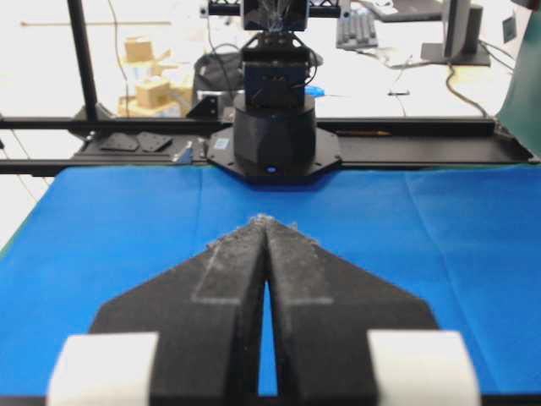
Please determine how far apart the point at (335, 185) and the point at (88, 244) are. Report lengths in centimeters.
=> The 3D distance between the point at (335, 185) and the point at (88, 244) comes to 33.2 centimeters.
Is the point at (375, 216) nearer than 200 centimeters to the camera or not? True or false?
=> True.
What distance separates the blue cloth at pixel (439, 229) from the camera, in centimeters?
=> The blue cloth at pixel (439, 229) is at a depth of 66.5 centimeters.
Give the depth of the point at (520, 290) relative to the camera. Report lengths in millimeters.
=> The point at (520, 290) appears at a camera distance of 568 millimeters.
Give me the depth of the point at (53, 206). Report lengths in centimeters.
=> The camera sees the point at (53, 206) at a depth of 70.3 centimeters.
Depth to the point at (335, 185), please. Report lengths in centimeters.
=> Relative to the camera, the point at (335, 185) sits at a depth of 75.6 centimeters.
